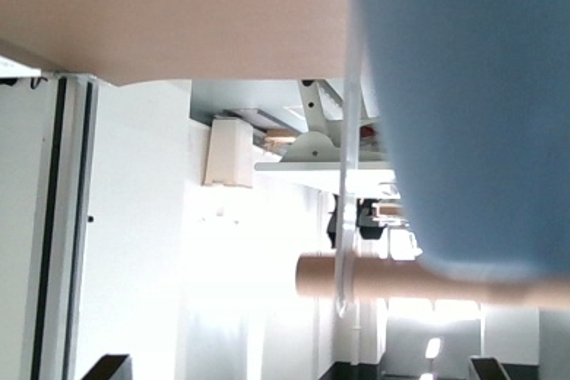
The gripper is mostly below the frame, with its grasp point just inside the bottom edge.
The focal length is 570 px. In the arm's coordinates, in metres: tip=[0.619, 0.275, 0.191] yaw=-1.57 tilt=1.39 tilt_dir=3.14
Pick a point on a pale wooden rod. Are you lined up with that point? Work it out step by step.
Pale wooden rod: at (350, 275)
Spot straight below the gripper: (305, 284)
Offset right in the image ≈ 0.013 m
Offset up in the image ≈ 0.006 m
Image right, in the arm's axes = (cos(yaw), sin(yaw)) = (cos(-1.57), sin(-1.57)) = (0.001, -1.000)
Image up, in the arm's axes = (-sin(yaw), cos(yaw)) = (1.000, 0.001)
Move = offset right * image right + offset up * image up = 0.013 * (0.001, -1.000) + 0.006 * (1.000, 0.001) = (0.006, -0.013) m
New position = tip + move = (0.619, 0.275) + (0.006, -0.013) = (0.625, 0.262) m
Length of the move = sqrt(0.006^2 + (-0.013)^2) = 0.014 m
Lined up (within 0.02 m)? 0.014 < 0.02, so yes
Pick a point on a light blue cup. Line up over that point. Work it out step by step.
Light blue cup: at (540, 29)
Spot straight below the gripper: (305, 284)
Offset right in the image ≈ 0.060 m
Offset up in the image ≈ 0.029 m
Image right, in the arm's axes = (cos(yaw), sin(yaw)) = (cos(-1.57), sin(-1.57)) = (0.001, -1.000)
Image up, in the arm's axes = (-sin(yaw), cos(yaw)) = (1.000, 0.001)
Move = offset right * image right + offset up * image up = 0.060 * (0.001, -1.000) + 0.029 * (1.000, 0.001) = (0.029, -0.060) m
New position = tip + move = (0.619, 0.275) + (0.029, -0.060) = (0.648, 0.215) m
Length of the move = sqrt(0.029^2 + (-0.060)^2) = 0.067 m
Lined up before the move (within 0.02 m)? 0.067 >= 0.02, so no
